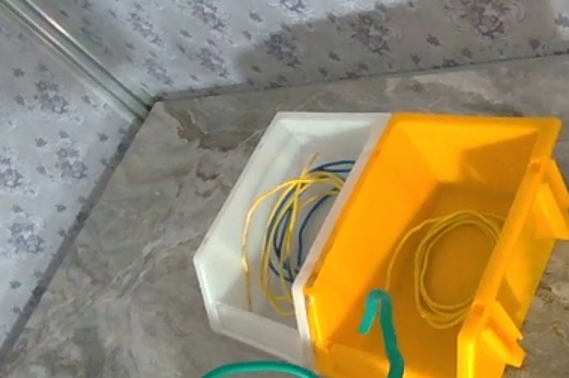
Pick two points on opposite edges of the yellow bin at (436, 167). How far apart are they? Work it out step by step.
Actual size ≈ 13.0 cm
Edges: (345, 205), (535, 287)
Size in pixels = √((535 - 345)² + (287 - 205)²) = 207 px
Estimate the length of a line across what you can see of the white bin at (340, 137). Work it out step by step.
Actual size ≈ 18.4 cm
Edges: (244, 341), (314, 113)
Size in pixels = √((314 - 244)² + (341 - 113)²) = 239 px
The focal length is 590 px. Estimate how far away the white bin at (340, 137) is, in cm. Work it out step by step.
Distance = focal length · actual size / size in pixels = 590 · 18.4 / 239 = 45.4 cm
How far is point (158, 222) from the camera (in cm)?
65.4
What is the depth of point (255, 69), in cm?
66.9
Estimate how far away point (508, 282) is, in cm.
32.4
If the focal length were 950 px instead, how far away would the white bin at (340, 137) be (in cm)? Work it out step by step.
Distance = focal length · actual size / size in pixels = 950 · 18.4 / 239 = 73.1 cm
